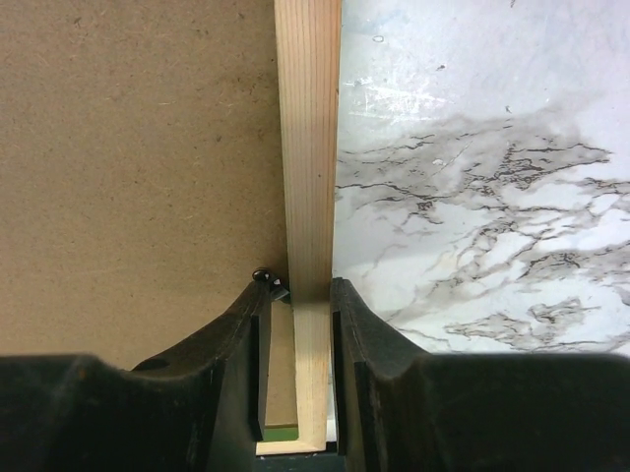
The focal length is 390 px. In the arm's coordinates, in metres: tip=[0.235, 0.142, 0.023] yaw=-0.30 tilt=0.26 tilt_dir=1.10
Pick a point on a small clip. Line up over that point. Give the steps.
Small clip: at (268, 278)
Spot straight below the gripper: (301, 289)
Offset right in the picture ~ -0.013 m
Offset up in the picture ~ 0.005 m
Picture right, in the arm's axes = (cos(yaw), sin(yaw)) = (cos(-0.30), sin(-0.30)) = (0.955, -0.296)
Picture up, in the arm's axes = (-sin(yaw), cos(yaw)) = (0.296, 0.955)
Move = offset right * picture right + offset up * picture up = -0.013 * (0.955, -0.296) + 0.005 * (0.296, 0.955) = (-0.011, 0.009) m
Goal = tip + move = (0.235, 0.142) + (-0.011, 0.009) = (0.224, 0.151) m
Length of the move = sqrt((-0.011)**2 + 0.009**2) = 0.014 m
Lined up already (within 0.02 m)? 0.014 < 0.02, so yes
